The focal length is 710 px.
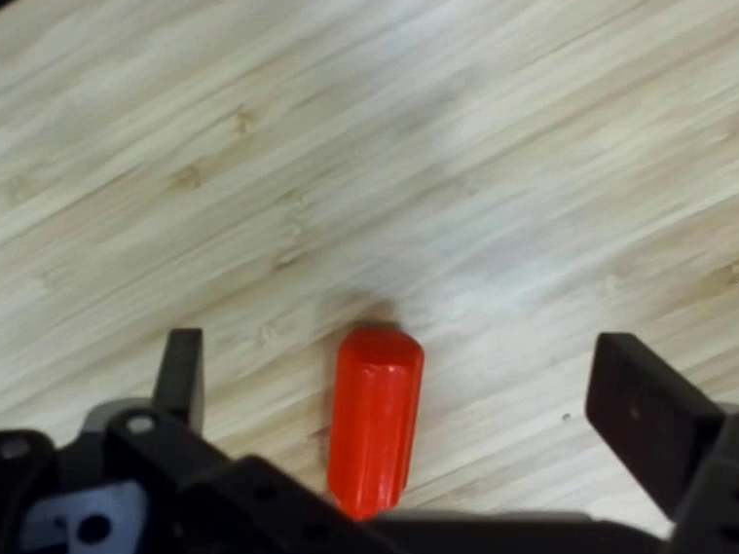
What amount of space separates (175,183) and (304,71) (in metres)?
0.05

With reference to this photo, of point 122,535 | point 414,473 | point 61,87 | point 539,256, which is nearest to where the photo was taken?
point 122,535

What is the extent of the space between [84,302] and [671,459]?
164mm

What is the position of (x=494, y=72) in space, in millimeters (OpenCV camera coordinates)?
(35, -58, 209)

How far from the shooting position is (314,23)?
0.633 feet

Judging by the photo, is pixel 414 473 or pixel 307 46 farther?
pixel 414 473

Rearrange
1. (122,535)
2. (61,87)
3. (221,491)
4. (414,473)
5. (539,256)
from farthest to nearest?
(414,473) > (539,256) > (61,87) > (122,535) > (221,491)

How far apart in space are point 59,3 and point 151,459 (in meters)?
0.13

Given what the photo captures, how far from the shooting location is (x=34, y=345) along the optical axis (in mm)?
218

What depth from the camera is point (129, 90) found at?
0.625ft

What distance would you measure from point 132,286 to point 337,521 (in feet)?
0.49

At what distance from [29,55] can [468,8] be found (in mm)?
120

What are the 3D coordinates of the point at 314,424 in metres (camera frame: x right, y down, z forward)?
(-0.020, 0.052, 0.252)

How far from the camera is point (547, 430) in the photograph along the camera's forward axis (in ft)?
0.89

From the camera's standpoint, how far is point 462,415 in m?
0.26

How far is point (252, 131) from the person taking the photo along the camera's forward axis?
0.20 metres

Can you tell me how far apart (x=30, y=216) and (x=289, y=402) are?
10.5cm

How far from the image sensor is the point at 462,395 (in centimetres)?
25.8

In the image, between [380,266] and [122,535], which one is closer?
[122,535]

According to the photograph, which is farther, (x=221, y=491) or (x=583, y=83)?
(x=583, y=83)

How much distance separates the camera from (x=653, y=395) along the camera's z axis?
0.14 metres

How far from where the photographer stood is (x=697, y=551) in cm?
8.5

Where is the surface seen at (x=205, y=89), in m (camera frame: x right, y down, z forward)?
(-0.046, -0.053, 0.195)
